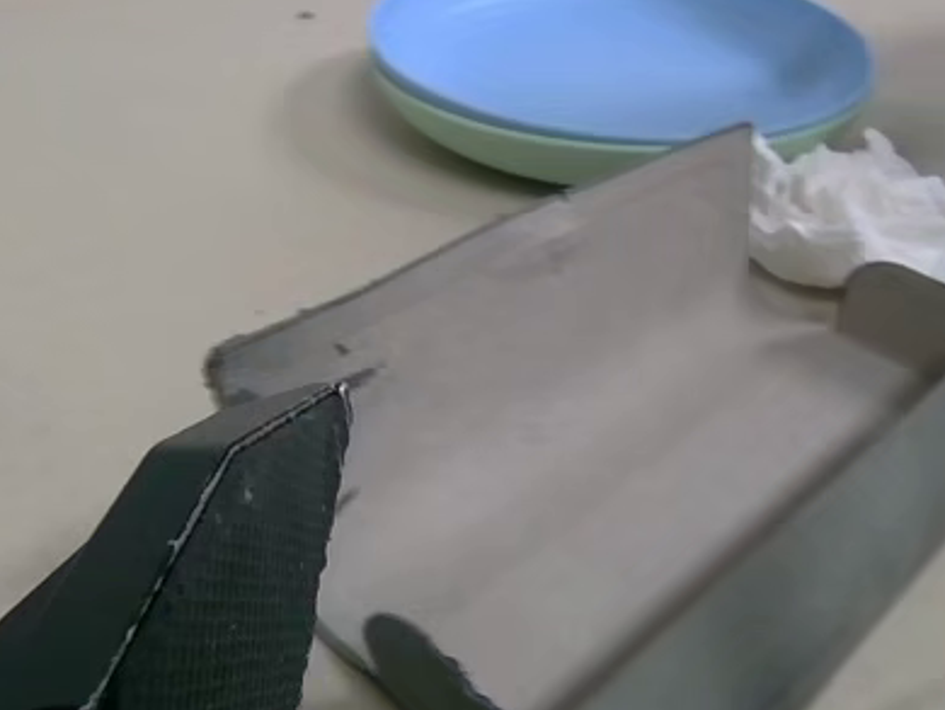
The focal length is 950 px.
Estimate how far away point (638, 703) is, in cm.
12.5
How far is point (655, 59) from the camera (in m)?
0.412
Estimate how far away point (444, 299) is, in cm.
17.6
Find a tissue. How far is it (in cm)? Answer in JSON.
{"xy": [827, 209], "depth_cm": 27.2}
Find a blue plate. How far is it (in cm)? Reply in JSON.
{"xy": [686, 56], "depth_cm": 41.9}
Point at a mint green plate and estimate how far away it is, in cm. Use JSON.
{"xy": [541, 158], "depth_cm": 31.2}
